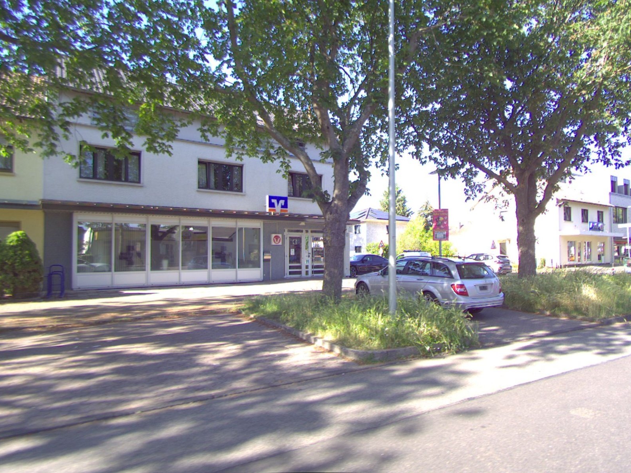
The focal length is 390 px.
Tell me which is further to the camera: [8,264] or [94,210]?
[94,210]

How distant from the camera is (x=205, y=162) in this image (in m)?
18.1

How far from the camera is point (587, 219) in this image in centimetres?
3593

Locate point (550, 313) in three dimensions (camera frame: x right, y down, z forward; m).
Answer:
(5.95, 1.87, 9.82)

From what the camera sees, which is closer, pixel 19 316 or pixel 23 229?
pixel 19 316

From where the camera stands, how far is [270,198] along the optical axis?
58.4ft

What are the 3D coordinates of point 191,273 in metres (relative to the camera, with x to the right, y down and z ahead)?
(-5.32, 1.53, 16.67)

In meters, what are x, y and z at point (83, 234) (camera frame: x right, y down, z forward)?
(-8.68, -0.07, 14.54)

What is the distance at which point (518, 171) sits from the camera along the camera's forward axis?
12768 millimetres

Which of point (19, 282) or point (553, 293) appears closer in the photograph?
point (553, 293)

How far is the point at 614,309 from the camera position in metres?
9.55

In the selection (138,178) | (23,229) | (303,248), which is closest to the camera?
(23,229)

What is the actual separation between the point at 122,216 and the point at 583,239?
139 feet

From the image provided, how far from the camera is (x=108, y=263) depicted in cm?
1496

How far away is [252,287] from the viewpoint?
591 inches

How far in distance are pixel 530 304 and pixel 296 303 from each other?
660cm

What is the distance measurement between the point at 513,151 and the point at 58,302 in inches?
566

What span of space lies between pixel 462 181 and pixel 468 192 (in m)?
2.07

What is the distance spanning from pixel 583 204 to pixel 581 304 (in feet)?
118

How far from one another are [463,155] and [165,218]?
38.4 ft

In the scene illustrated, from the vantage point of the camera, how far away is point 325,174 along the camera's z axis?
21.2 metres

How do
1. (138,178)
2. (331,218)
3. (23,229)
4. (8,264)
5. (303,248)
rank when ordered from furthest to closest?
(303,248), (138,178), (23,229), (8,264), (331,218)

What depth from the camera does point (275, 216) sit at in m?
17.9
